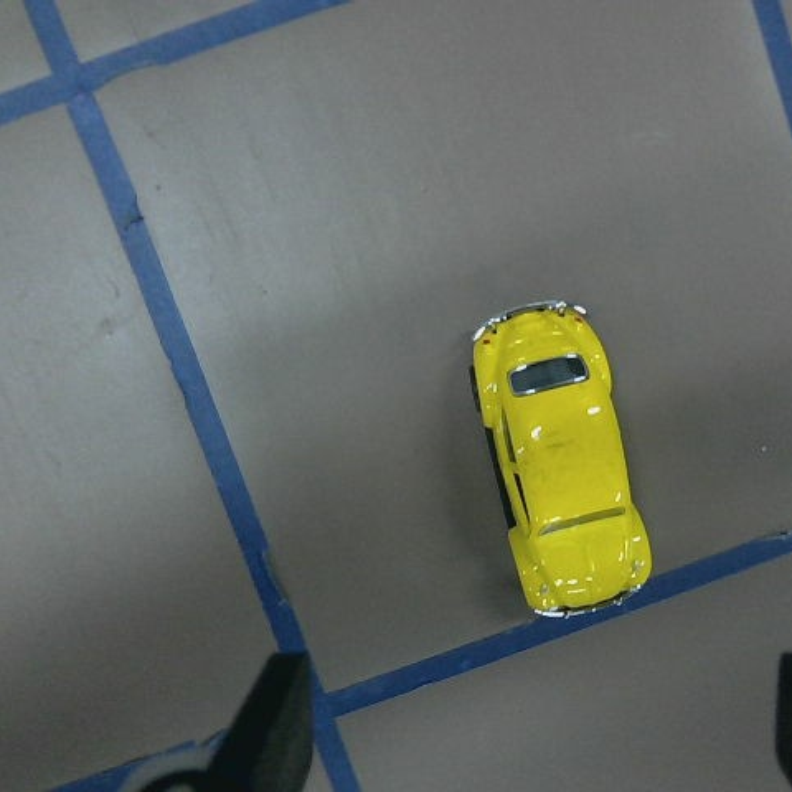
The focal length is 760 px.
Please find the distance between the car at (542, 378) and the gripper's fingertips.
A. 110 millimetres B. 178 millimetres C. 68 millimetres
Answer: A.
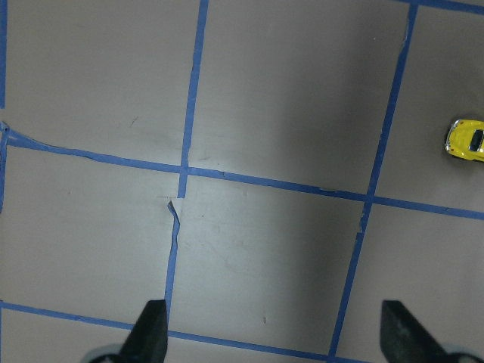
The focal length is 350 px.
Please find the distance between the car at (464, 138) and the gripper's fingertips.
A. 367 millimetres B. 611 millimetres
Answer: A.
